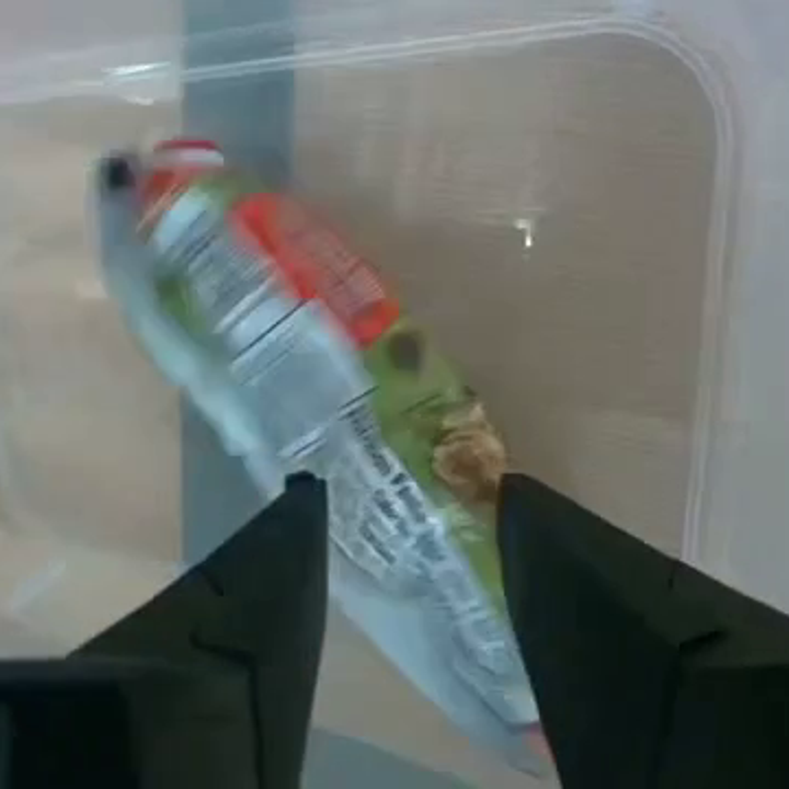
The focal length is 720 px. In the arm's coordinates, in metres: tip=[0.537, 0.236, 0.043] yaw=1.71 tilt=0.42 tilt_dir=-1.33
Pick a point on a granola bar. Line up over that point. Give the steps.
Granola bar: pixel (310, 417)
Where the gripper would land: (458, 465)
Gap right in the picture ≈ -0.026 m
Gap up in the picture ≈ 0.006 m
Picture right, in the arm's axes = (cos(yaw), sin(yaw)) = (cos(1.71), sin(1.71)) = (-0.139, 0.990)
Picture up, in the arm's axes = (-sin(yaw), cos(yaw)) = (-0.990, -0.139)
Move = gap right * picture right + gap up * picture up = -0.026 * (-0.139, 0.990) + 0.006 * (-0.990, -0.139) = (-0.002, -0.027) m
Target = tip + move = (0.537, 0.236) + (-0.002, -0.027) = (0.535, 0.209) m
Length of the move = sqrt((-0.002)^2 + (-0.027)^2) = 0.027 m
Lined up before the move (within 0.02 m)? 0.027 >= 0.02, so no
